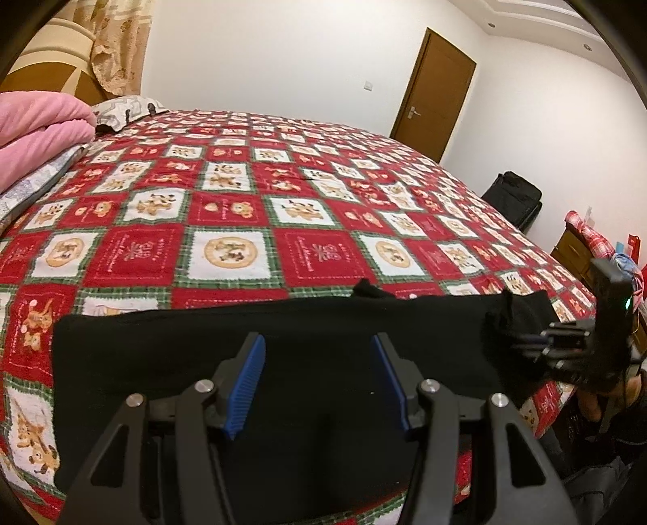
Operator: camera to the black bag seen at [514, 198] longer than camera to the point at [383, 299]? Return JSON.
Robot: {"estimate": true}
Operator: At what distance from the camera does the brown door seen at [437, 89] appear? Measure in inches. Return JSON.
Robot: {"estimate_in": 77.8}
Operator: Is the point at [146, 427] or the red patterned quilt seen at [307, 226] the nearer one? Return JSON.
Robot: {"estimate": "point at [146, 427]"}
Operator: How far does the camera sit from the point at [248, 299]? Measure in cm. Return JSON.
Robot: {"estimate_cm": 19.2}
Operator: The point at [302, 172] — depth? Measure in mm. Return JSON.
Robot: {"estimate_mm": 458}
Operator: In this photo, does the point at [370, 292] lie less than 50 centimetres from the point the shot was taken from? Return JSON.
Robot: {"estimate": true}
